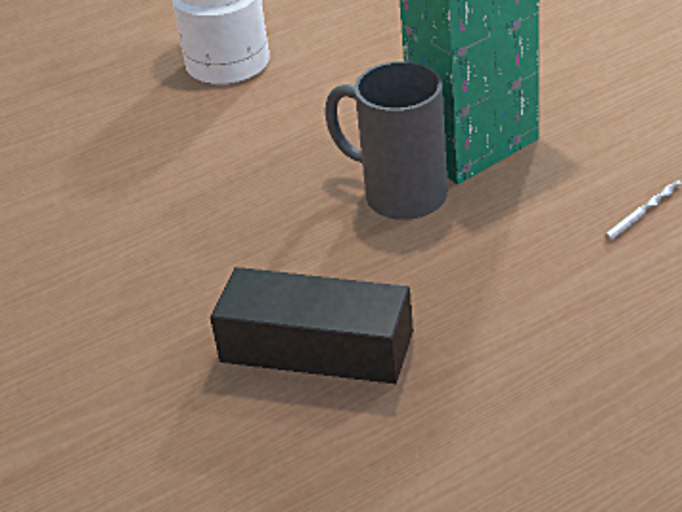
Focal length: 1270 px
depth of the box located at (x=477, y=45):
96.6 cm.
the jar located at (x=219, y=20) distance from the mug located at (x=397, y=137):
25.4 cm.
z offset the jar located at (x=219, y=20) from the block located at (x=313, y=325):
25.9 cm.
